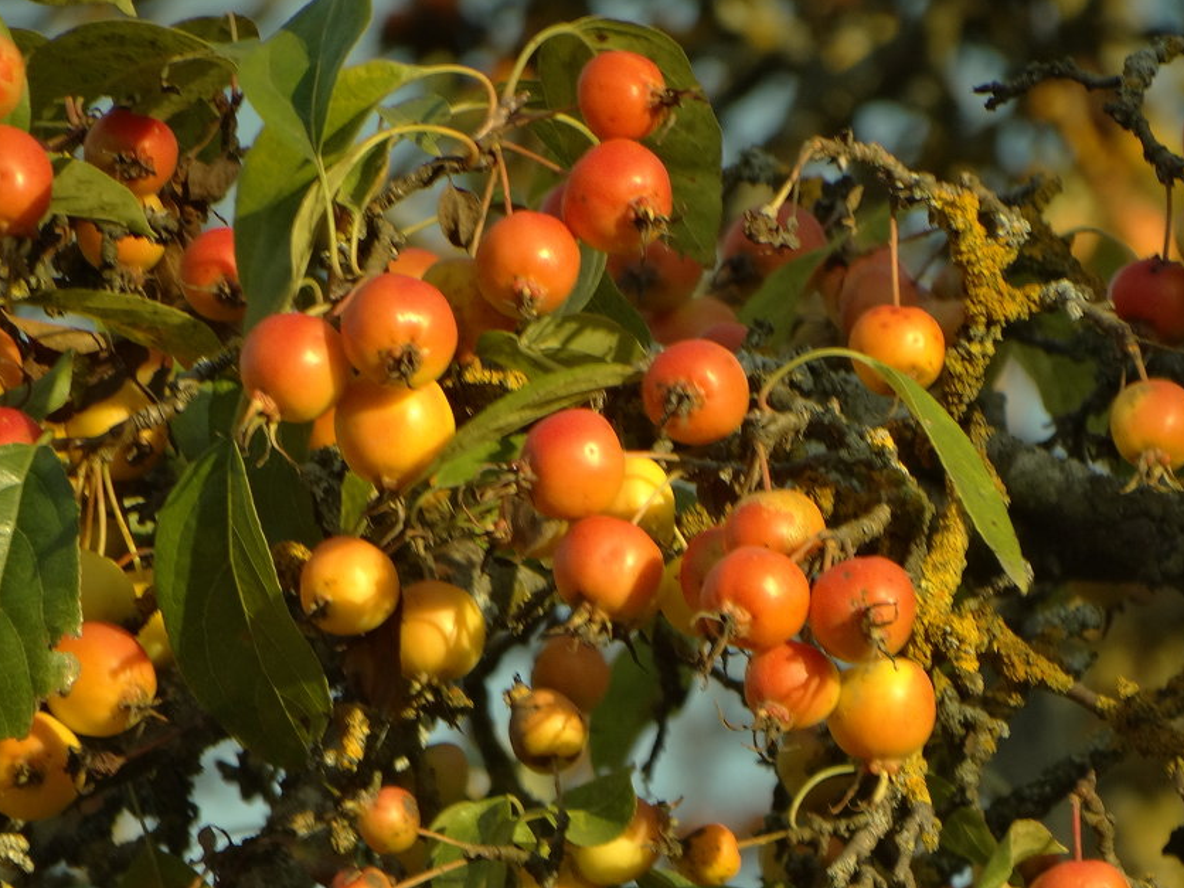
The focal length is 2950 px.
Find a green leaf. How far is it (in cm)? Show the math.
Pixel: (235, 615)
Opposite edges: (187, 469), (286, 766)
Apparent span = √((286 - 187)² + (766 - 469)²) = 313 px
Physical span ≈ 6.0 cm
Depth = focal length × physical span / apparent span = 2950 × 6.0 / 313 = 56.5 cm
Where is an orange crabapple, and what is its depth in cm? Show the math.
Pixel: (397, 329)
Opposite edges: (344, 300), (451, 359)
Apparent span = √((451 - 344)² + (359 - 300)²) = 122 px
Physical span ≈ 2.2 cm
Depth = focal length × physical span / apparent span = 2950 × 2.2 / 122 = 53.2 cm
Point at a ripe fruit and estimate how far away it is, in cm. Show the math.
Pixel: (391, 431)
Opposite edges: (334, 436), (455, 424)
Apparent span = √((455 - 334)² + (436 - 424)²) = 122 px
Physical span ≈ 2.2 cm
Depth = focal length × physical span / apparent span = 2950 × 2.2 / 122 = 53.2 cm
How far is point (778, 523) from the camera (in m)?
0.546
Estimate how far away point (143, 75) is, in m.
0.625
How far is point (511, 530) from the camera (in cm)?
57.1
